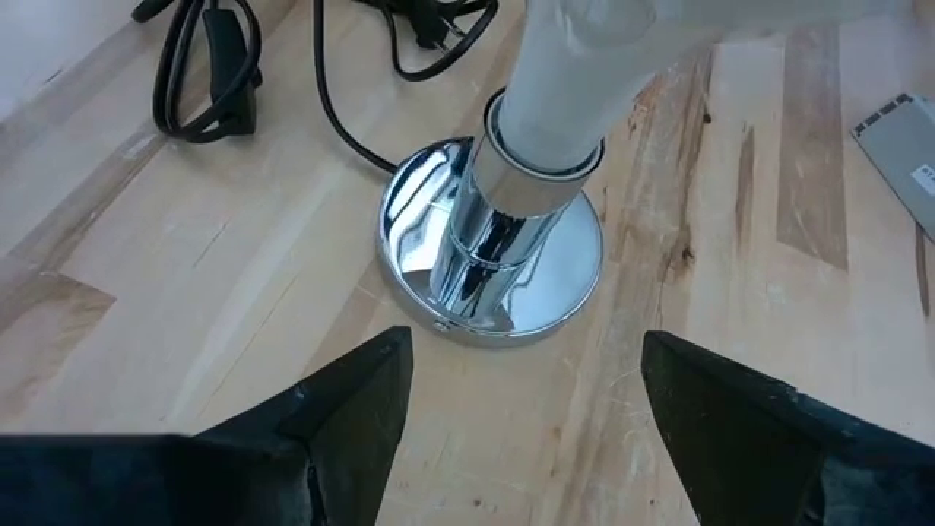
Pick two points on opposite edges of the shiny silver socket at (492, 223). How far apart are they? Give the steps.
Real span ≈ 9.9 cm
Opposite edges: (396, 173), (597, 277)
Span in the image = √((597 - 396)² + (277 - 173)²) = 226 px
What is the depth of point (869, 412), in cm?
21.7
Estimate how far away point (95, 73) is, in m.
0.214
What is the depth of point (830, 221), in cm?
26.8
